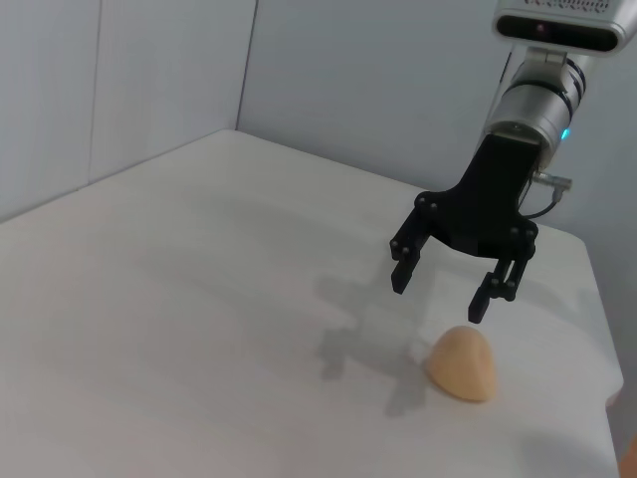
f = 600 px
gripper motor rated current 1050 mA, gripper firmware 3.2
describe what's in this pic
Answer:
A robot arm with a black two-fingered gripper hovers over a rounded tan object on a pale table, with light-coloured walls behind.
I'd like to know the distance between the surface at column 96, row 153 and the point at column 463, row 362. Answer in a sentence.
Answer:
In the real scene, the surface at column 96, row 153 and the point at column 463, row 362 are separated by 0.443 m, point to point.
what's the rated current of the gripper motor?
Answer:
The gripper motor's rated current is 1050 mA.
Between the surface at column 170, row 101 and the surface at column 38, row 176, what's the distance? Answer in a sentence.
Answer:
Between the surface at column 170, row 101 and the surface at column 38, row 176, the distance is 0.236 m.
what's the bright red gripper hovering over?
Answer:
The gripper is black, and it's above a rounded tan object.
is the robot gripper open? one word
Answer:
Yes
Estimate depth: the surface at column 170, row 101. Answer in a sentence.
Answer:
The surface at column 170, row 101 sits 0.777 m from the camera.
